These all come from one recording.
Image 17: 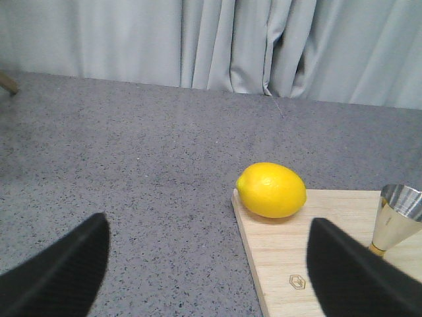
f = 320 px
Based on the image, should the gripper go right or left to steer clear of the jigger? Left.
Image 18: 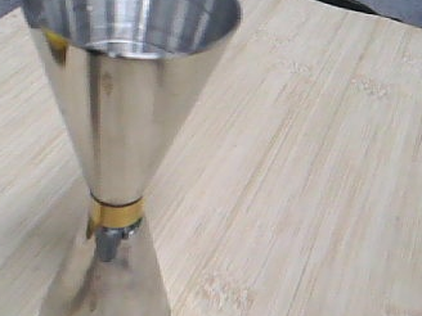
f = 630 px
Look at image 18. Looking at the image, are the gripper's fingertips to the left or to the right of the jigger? Right.
